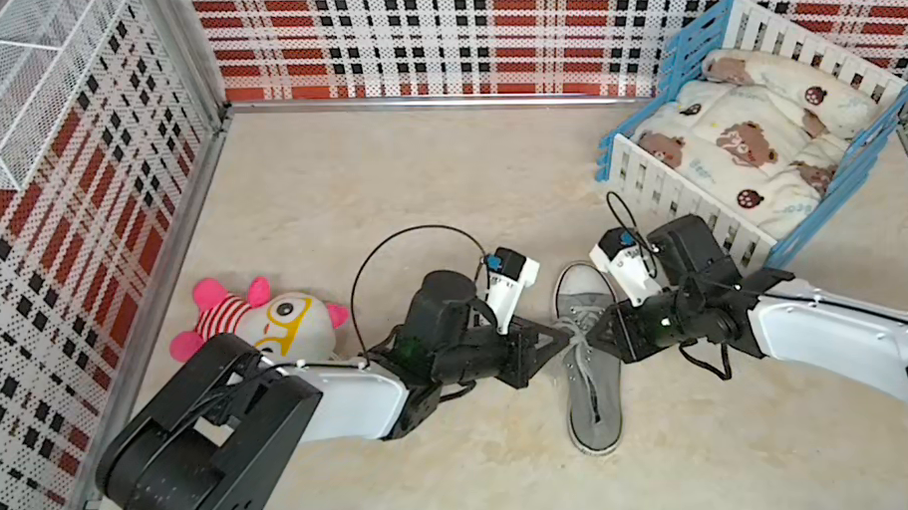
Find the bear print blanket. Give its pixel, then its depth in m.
(773, 142), 1.037 m
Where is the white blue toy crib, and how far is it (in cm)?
(753, 124), 105.1 cm
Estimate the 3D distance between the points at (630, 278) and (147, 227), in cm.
72.3
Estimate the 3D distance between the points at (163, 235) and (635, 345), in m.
0.763
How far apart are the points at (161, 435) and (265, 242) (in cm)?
61.1
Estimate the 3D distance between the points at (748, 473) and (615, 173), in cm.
44.8
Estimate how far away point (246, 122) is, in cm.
124.0
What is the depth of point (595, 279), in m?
0.988
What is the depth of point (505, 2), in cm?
114.1
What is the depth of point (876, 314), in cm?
56.8
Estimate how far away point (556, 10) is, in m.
1.160
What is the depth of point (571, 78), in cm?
128.3
